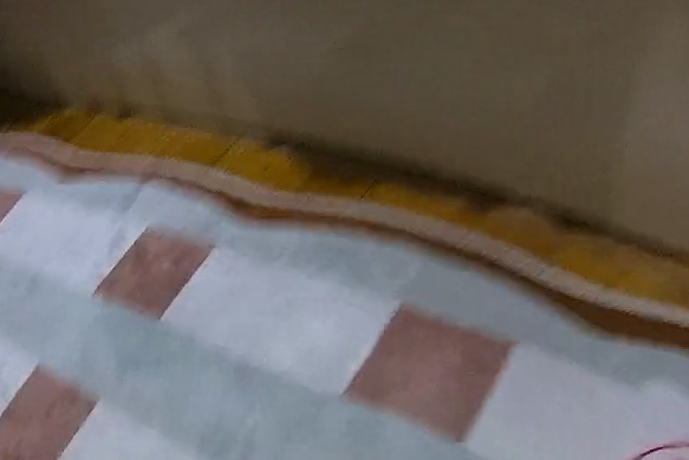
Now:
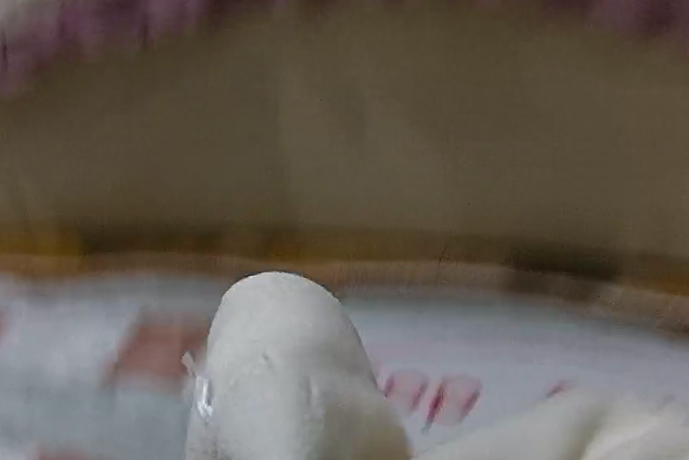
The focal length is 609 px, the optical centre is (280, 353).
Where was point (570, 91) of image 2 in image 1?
out of view
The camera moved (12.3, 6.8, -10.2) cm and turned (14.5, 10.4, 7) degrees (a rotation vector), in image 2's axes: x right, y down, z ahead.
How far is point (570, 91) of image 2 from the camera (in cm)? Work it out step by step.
In image 1: out of view, so can't triangulate
Depth ≈ 30.0 cm
